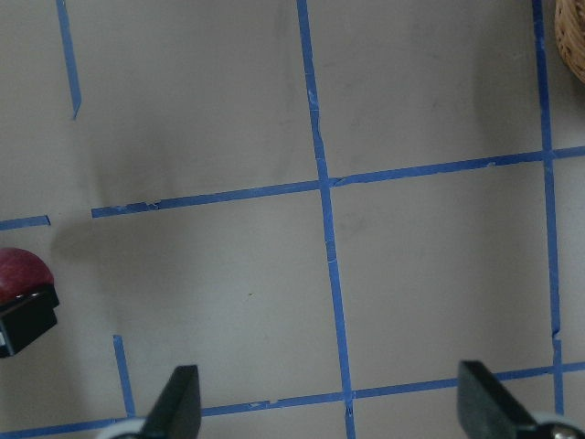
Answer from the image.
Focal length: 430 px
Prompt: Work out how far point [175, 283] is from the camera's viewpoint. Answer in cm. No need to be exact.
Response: 46 centimetres

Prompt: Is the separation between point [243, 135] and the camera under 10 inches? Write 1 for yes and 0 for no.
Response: 0

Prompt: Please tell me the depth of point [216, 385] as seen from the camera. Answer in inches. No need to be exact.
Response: 19 inches

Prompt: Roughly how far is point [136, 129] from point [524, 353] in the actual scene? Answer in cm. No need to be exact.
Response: 49 centimetres

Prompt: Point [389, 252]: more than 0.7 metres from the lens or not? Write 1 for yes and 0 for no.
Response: 0

